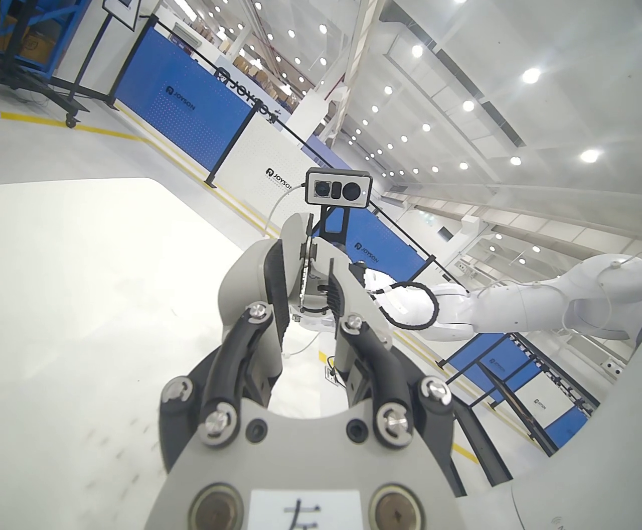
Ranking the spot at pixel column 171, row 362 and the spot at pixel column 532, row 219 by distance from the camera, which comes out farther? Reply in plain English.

The spot at pixel column 532, row 219, I'd say.

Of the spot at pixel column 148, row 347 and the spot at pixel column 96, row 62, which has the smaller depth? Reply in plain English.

The spot at pixel column 148, row 347 is the nearer one.

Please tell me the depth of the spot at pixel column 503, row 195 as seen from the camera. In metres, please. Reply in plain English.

4.54 m.

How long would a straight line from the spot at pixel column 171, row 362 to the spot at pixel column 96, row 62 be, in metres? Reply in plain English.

3.48 m or so.

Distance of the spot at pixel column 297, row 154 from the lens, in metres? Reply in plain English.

I'd say 2.79 m.

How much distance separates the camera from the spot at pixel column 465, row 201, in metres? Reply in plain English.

I'd say 5.36 m.

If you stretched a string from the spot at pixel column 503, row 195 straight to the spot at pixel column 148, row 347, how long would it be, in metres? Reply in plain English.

About 6.02 m.

